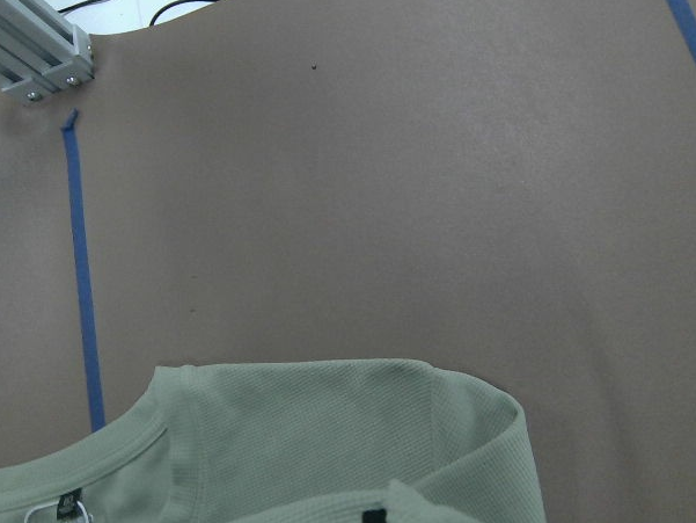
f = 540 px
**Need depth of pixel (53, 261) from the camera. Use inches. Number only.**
14.5

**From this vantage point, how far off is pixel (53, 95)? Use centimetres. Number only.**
39.9

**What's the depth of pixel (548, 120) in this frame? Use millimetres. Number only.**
310

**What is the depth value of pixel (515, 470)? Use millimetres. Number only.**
273

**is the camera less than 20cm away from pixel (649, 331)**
no

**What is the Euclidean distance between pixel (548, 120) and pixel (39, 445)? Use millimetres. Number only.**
370

